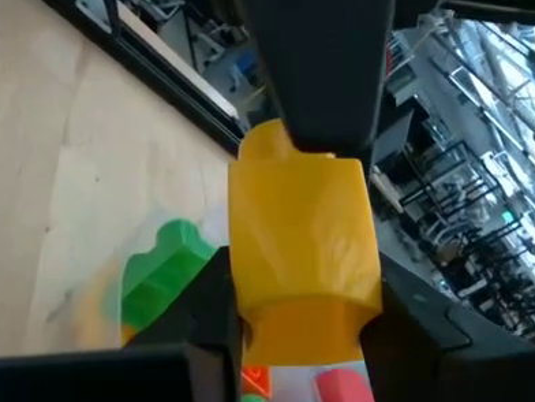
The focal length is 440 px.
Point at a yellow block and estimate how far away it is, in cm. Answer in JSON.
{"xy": [305, 257], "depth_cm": 8.3}
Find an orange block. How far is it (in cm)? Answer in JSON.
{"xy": [257, 380], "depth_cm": 28.7}
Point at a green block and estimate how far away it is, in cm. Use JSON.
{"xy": [163, 270], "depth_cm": 25.0}
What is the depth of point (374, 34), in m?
0.068
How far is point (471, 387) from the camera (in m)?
0.058
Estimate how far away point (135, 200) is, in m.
0.400
